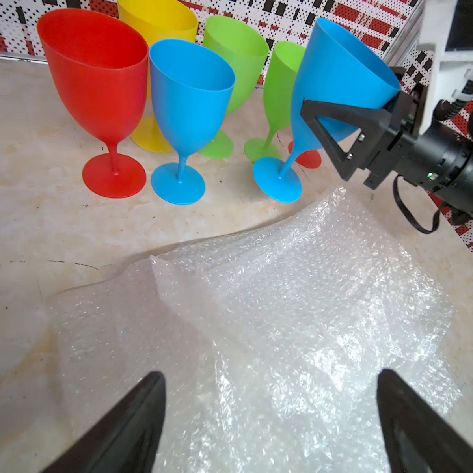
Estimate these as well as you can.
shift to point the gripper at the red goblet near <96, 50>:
17.3 cm to the left, 12.2 cm up
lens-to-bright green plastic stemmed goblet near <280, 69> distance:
35.8 cm
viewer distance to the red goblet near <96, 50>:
26.4 cm
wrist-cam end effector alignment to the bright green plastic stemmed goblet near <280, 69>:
1.4 cm to the right, 11.1 cm up
